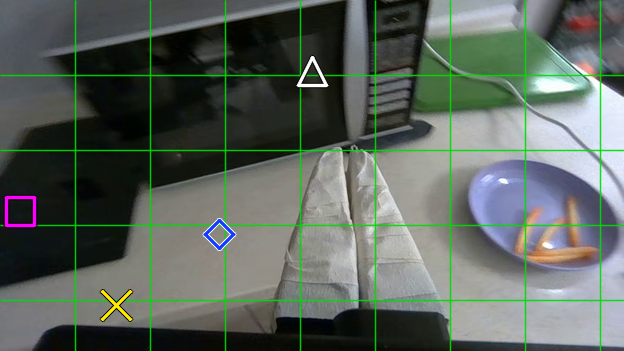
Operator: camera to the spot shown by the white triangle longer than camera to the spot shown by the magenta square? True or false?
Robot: false
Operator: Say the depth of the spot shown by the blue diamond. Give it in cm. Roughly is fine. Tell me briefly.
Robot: It's roughly 51 centimeters from the lens.
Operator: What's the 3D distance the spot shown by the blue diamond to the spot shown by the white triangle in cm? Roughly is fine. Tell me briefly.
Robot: It comes to 29 centimeters.
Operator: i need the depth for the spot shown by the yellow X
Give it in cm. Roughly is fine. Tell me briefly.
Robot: That's 45 centimeters.
